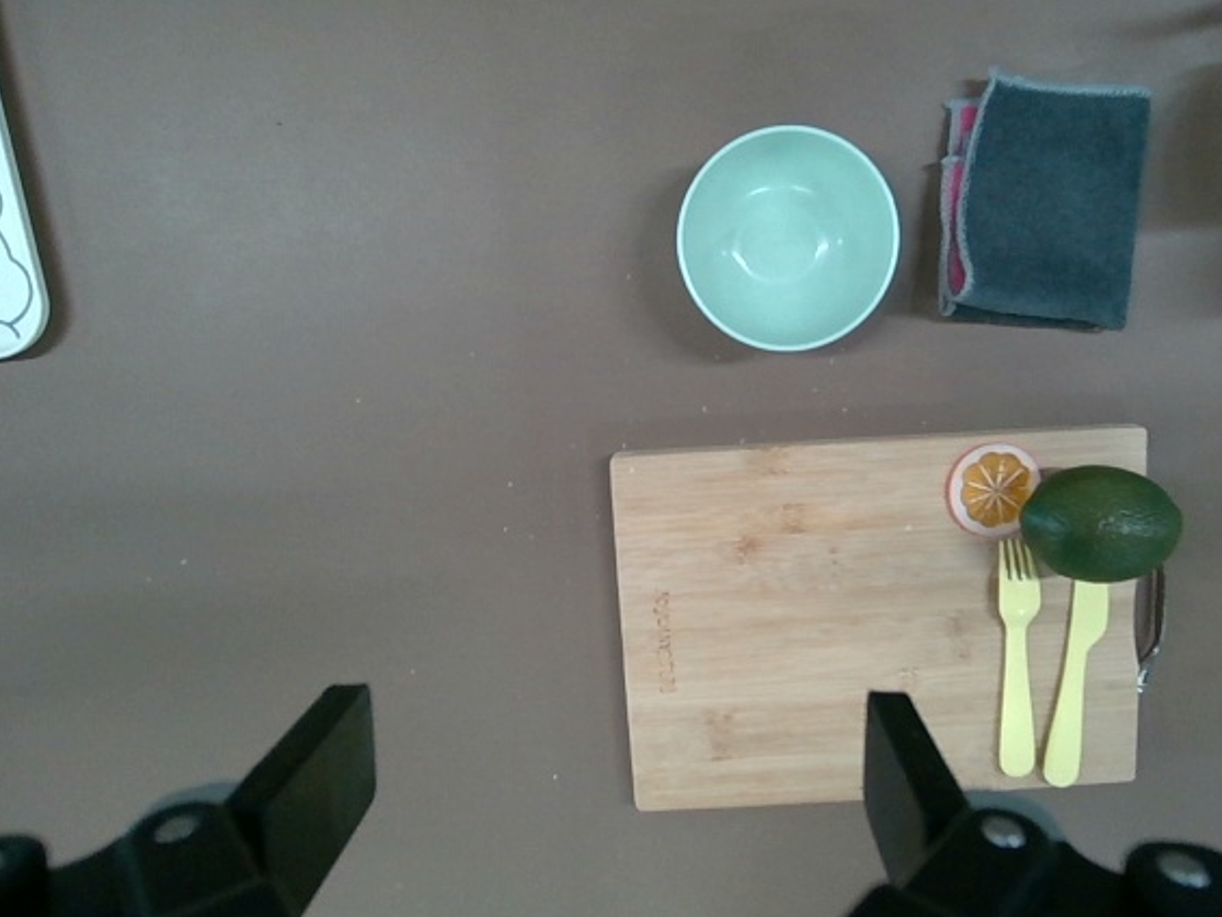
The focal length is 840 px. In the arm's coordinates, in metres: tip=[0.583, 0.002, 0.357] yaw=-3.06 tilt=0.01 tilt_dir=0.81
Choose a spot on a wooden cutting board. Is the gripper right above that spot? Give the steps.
Wooden cutting board: at (853, 619)
Spot straight below the gripper: (663, 431)
Error right in the picture ~ 0.117 m
Error up in the picture ~ -0.120 m
Picture right, in the arm's axes = (cos(yaw), sin(yaw)) = (cos(-3.06), sin(-3.06)) = (-0.997, -0.082)
Picture up, in the arm's axes = (-sin(yaw), cos(yaw)) = (0.082, -0.997)
Move = error right * picture right + error up * picture up = 0.117 * (-0.997, -0.082) + (-0.120) * (0.082, -0.997) = (-0.126, 0.110) m
Goal = tip + move = (0.583, 0.002) + (-0.126, 0.110) = (0.457, 0.112) m
Length of the move = sqrt((-0.126)**2 + 0.110**2) = 0.167 m
Lined up (within 0.02 m)? 0.167 >= 0.02, so no
